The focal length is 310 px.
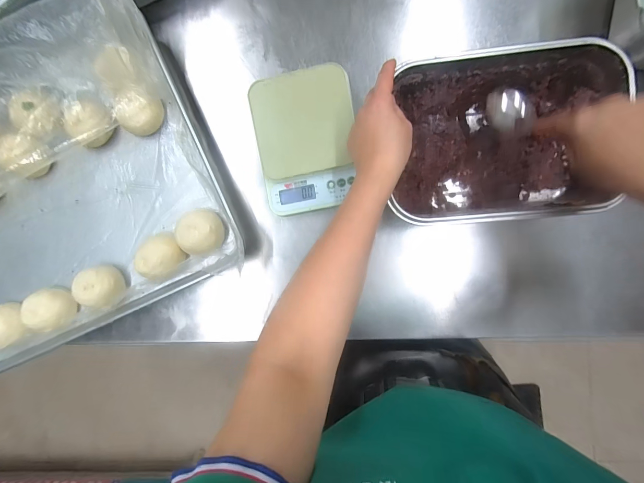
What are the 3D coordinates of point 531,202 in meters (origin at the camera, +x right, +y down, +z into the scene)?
(0.302, -0.056, 0.441)

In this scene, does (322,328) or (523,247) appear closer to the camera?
(322,328)

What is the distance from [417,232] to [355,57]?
0.922ft

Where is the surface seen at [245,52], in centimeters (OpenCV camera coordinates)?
(-12.0, -29.5, 47.9)

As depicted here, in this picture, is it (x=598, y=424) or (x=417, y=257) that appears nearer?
(x=417, y=257)

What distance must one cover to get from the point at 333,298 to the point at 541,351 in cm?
147.8

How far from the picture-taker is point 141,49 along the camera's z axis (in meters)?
0.42

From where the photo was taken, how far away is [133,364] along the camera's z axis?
1511 mm

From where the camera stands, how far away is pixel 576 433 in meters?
1.28

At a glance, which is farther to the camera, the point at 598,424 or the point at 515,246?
the point at 598,424

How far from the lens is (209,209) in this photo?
47.0cm

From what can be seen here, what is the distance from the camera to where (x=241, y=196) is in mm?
487

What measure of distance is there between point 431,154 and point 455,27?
21.6 cm

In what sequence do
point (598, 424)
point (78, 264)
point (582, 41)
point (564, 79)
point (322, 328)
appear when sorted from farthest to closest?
point (598, 424)
point (78, 264)
point (564, 79)
point (582, 41)
point (322, 328)

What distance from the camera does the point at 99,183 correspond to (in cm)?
49.0

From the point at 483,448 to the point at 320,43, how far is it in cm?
52.2

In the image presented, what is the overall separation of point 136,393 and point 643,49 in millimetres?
2031

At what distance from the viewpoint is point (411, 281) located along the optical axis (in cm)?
47.3

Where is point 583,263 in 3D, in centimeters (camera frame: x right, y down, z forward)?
(37.7, 3.1, 44.1)

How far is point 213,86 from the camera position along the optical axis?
0.48 metres

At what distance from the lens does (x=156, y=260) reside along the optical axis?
17.58 inches

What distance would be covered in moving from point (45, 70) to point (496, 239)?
650mm

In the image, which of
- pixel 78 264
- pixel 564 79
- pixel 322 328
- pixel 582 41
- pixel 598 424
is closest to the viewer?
pixel 322 328
